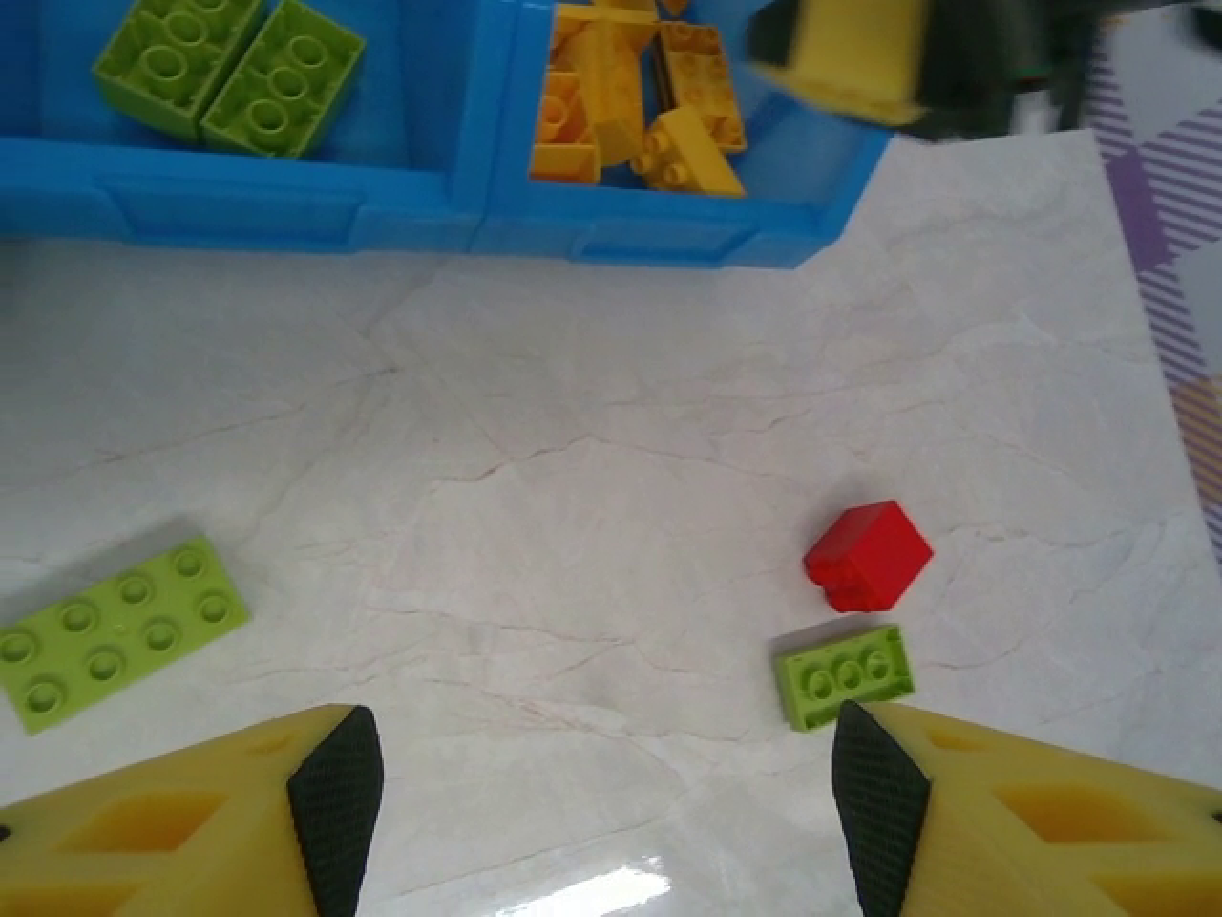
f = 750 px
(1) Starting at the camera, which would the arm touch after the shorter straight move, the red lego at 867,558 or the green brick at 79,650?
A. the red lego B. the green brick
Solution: B.
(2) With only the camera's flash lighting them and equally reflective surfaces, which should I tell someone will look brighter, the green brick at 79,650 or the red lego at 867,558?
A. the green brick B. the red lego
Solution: A.
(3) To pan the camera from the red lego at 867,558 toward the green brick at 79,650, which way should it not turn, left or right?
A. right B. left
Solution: A.
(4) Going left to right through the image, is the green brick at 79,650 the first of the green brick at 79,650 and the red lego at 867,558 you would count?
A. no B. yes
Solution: B.
